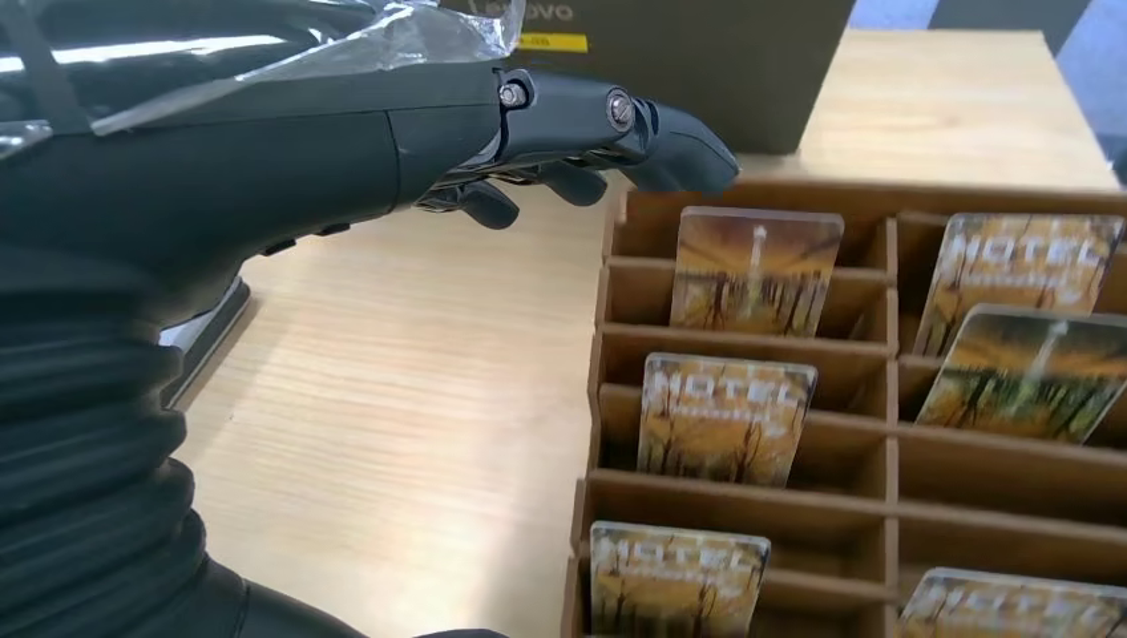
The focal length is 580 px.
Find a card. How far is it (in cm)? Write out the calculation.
Pixel: (756, 255)
Opposite edges: (676, 266), (830, 276)
Span in the image = √((830 - 676)² + (276 - 266)²) = 154 px
Real span ≈ 5.3 cm
Distance = focal length · real span / span in the image = 580 · 5.3 / 154 = 20.0 cm
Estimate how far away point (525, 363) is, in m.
0.329
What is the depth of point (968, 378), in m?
0.187
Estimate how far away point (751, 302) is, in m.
0.208
